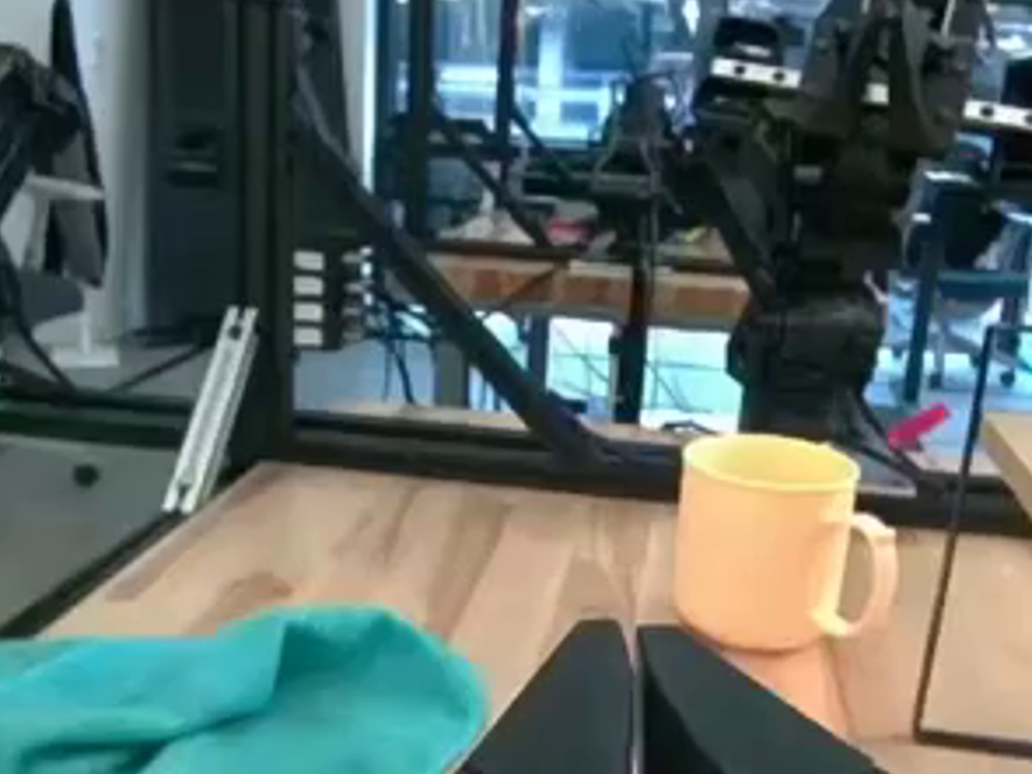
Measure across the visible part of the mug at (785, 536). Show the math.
Real span ≈ 10.9 cm
Opposite edges: (785, 439), (785, 649)
Span in the image = 649 − 439 = 210 px
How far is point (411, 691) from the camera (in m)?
0.487
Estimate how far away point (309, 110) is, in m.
0.736
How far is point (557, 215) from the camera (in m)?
2.102
